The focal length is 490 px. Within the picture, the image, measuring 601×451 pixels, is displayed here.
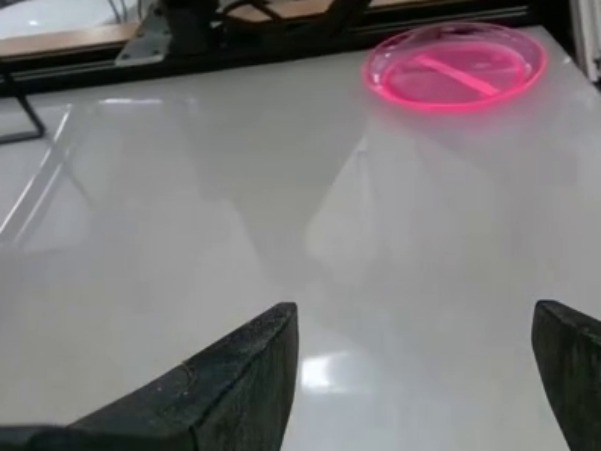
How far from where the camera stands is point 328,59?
483 millimetres

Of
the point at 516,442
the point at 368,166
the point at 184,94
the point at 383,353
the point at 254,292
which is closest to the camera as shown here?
the point at 516,442

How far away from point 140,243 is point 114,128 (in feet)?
0.545

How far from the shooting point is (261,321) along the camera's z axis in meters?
0.095

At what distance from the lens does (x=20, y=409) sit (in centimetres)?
26.2

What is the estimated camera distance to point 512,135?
343 millimetres

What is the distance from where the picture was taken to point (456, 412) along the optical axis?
20.6 centimetres

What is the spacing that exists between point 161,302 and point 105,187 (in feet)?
0.461

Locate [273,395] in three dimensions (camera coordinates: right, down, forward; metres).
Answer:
(-0.005, 0.031, 0.089)

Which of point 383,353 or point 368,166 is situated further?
point 368,166

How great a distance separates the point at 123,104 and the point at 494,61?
1.126 feet

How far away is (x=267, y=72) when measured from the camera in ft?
1.593

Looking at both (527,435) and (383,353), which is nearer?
(527,435)

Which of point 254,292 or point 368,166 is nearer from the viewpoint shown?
point 254,292

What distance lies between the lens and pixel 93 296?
1.022 ft

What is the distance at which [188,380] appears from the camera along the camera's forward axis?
2.81 inches

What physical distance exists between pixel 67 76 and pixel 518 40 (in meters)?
0.438

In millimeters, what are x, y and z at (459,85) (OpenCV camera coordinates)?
(135, -118, 405)

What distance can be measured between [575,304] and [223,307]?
0.188 m

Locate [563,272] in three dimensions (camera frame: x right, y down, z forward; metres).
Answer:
(0.142, 0.025, 0.247)

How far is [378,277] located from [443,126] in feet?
0.510

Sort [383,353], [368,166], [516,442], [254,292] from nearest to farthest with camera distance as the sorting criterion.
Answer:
[516,442] < [383,353] < [254,292] < [368,166]

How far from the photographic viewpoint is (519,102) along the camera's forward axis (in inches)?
14.64
